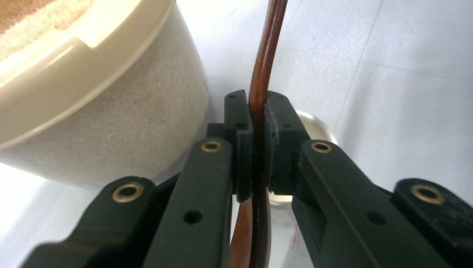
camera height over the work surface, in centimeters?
20.2cm
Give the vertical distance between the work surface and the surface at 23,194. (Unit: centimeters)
0.0cm
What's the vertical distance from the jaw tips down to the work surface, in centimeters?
11.2cm
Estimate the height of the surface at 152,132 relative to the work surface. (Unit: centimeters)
7.2cm
